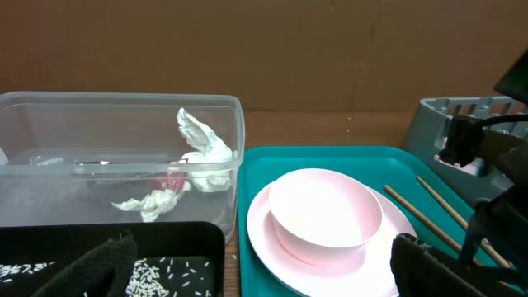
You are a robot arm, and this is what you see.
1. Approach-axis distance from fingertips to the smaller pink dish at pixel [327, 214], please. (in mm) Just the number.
189
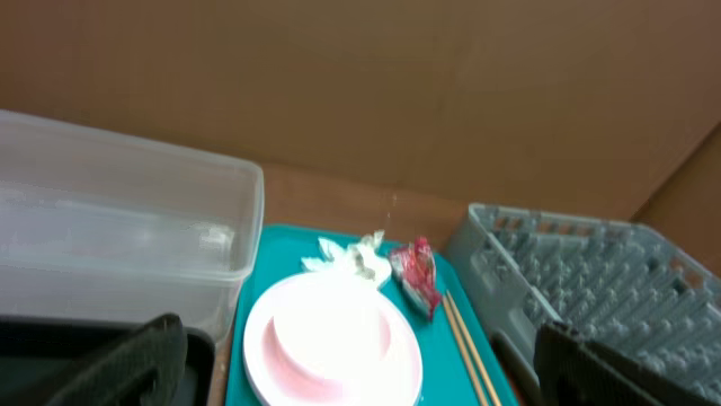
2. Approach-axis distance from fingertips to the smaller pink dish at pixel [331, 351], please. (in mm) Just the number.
177
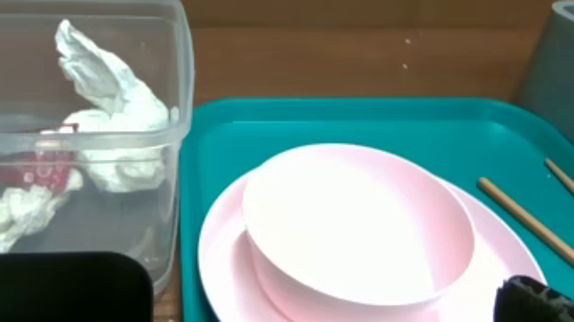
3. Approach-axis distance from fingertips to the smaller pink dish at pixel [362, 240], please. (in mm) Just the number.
177
